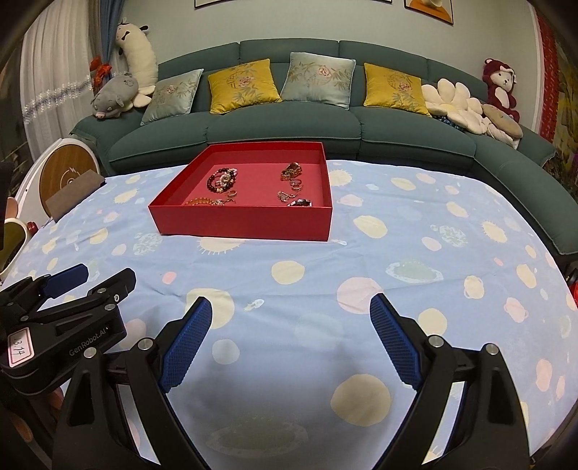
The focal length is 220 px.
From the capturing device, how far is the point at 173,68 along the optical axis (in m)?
1.200

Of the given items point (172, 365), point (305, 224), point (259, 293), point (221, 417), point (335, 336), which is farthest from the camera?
point (305, 224)

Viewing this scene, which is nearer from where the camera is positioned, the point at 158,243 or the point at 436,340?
the point at 436,340

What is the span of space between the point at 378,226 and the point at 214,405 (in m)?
0.278

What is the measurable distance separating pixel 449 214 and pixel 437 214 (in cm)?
3.0

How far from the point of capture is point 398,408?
4.68 inches

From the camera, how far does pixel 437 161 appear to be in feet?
2.855

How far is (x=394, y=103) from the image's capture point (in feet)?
3.348

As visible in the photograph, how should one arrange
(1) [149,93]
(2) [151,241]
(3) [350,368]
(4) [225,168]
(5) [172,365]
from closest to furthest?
(5) [172,365] → (3) [350,368] → (2) [151,241] → (4) [225,168] → (1) [149,93]

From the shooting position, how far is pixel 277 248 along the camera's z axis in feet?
0.857

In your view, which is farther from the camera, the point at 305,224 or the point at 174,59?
the point at 174,59

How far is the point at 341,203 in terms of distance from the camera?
1.078 feet

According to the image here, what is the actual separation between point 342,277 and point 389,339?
0.461 feet

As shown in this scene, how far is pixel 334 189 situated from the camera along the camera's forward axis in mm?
360

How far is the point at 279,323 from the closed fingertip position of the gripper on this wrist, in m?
0.075

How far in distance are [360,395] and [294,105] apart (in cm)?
121.0

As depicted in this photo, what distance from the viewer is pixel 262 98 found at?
1098 millimetres

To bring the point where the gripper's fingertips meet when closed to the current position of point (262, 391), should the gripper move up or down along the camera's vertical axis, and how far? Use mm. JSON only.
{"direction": "down", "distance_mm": 85}

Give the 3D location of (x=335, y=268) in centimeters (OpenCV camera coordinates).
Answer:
(5.0, 3.7, 23.5)

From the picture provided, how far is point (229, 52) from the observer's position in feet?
3.794

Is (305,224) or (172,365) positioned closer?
(172,365)

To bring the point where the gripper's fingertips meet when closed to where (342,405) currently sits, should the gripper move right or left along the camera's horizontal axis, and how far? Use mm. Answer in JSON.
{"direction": "right", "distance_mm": 40}

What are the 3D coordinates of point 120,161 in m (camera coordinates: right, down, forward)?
(-0.969, -0.420, 0.953)

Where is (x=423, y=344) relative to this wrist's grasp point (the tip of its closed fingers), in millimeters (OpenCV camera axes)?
(50, 6, -63)

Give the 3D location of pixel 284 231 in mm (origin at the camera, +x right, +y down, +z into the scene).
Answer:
(-6, -3, 264)

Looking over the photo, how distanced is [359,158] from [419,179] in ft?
2.059

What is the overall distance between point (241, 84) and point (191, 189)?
1076 millimetres
